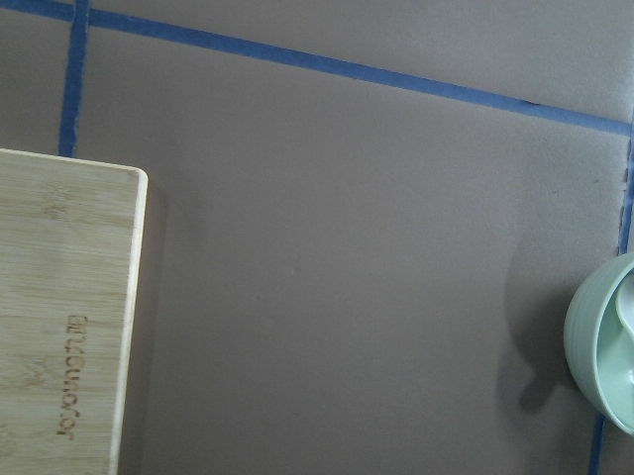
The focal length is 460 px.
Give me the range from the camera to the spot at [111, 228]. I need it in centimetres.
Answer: ~25.7cm
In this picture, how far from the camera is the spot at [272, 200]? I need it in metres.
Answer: ~0.295m
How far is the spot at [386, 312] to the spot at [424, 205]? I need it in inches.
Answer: ~3.1in
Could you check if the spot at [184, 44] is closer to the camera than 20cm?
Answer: No
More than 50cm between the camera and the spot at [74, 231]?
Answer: No
